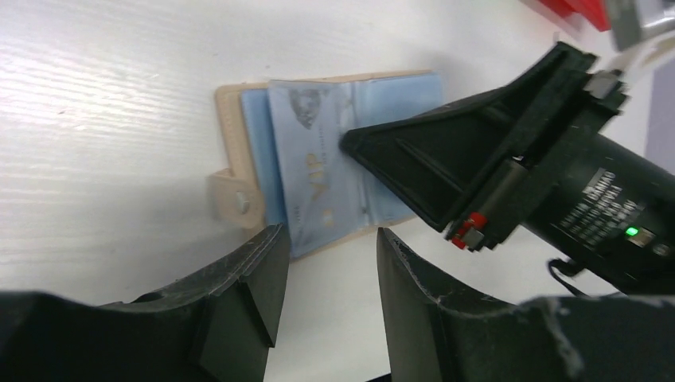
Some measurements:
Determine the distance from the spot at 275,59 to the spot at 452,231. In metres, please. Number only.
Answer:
0.132
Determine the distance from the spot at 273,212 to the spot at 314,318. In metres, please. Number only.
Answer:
0.076
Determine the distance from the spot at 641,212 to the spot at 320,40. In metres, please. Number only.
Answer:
0.181
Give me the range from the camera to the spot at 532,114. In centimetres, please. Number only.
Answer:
14.7
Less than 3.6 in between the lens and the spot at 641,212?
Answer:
Nope
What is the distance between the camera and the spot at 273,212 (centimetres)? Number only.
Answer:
19.5
